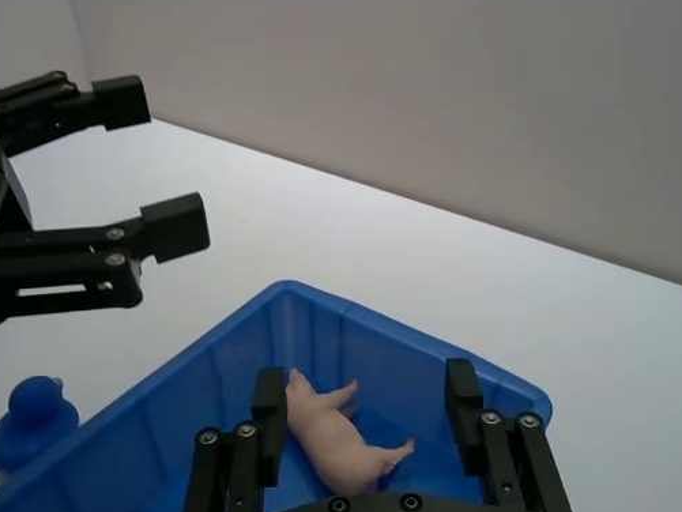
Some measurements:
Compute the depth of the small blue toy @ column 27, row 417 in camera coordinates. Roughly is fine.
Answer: ~12 in
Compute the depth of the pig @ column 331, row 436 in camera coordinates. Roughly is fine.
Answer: ~12 in
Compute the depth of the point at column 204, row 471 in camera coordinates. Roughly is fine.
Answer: ~6 in
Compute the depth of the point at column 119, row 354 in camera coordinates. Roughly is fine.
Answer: ~16 in
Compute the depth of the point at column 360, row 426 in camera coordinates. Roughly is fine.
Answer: ~13 in
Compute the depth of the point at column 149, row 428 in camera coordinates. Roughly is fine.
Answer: ~11 in
